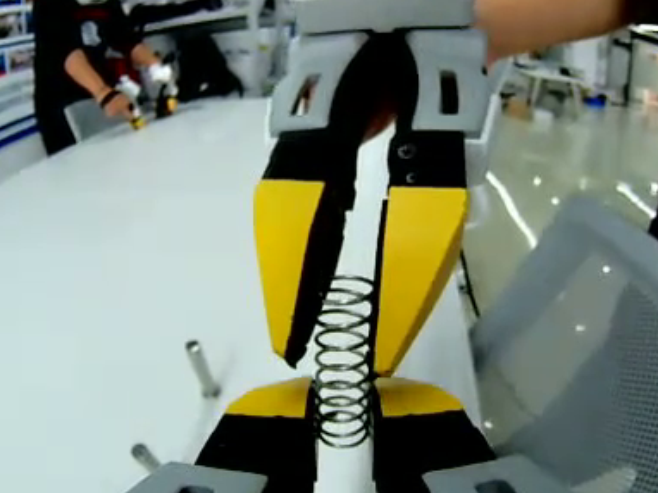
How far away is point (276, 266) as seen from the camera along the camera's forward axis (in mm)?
93

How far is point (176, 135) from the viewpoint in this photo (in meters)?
1.03

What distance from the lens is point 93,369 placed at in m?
0.28

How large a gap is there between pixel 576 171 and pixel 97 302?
3.42m

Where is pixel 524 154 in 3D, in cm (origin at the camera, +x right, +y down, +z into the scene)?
(182.3, -81.7, 297.4)

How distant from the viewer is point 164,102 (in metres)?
1.28

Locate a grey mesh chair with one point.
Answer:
[633,388]

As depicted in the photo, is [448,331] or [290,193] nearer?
[290,193]

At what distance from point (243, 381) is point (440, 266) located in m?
0.25

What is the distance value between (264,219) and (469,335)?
0.29m

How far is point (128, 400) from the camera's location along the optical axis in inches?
10.16

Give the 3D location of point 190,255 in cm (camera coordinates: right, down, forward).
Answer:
(-17.9, 1.5, 45.1)

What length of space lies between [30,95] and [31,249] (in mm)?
2121

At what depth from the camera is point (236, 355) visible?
0.31m

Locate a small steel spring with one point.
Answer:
(343, 362)

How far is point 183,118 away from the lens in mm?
1269

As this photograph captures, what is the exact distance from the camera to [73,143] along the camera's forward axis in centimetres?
114.9

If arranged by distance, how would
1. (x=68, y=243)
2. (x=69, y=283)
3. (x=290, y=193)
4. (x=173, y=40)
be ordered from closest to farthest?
(x=290, y=193), (x=69, y=283), (x=68, y=243), (x=173, y=40)

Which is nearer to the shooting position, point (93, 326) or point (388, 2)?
point (388, 2)
